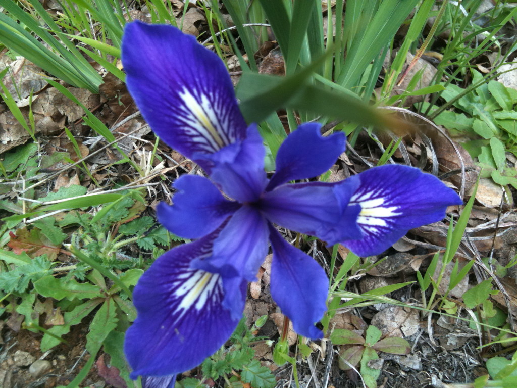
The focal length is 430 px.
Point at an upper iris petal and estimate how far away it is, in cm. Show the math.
Location: (181, 89)
Edges: (129, 23), (225, 145)
Size in pixels = sqrt((225 - 129)^2 + (145 - 23)^2) = 155 px
Actual size ≈ 3.3 cm
Distance = focal length * actual size / size in pixels = 430 * 3.3 / 155 = 9.2 cm
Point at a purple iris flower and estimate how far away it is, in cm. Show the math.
Location: (246, 208)
Edges: (171, 27), (303, 335)
Size in pixels = sqrt((303 - 171)^2 + (335 - 27)^2) = 335 px
Actual size ≈ 7.2 cm
Distance = focal length * actual size / size in pixels = 430 * 7.2 / 335 = 9.2 cm
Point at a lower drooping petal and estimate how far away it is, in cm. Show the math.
Location: (177, 314)
Edges: (153, 375), (212, 233)
Size in pixels = sqrt((212 - 153)^2 + (375 - 233)^2) = 154 px
Actual size ≈ 3.3 cm
Distance = focal length * actual size / size in pixels = 430 * 3.3 / 154 = 9.2 cm
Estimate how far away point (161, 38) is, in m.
0.09
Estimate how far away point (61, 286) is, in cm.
12.6
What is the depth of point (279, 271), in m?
0.10
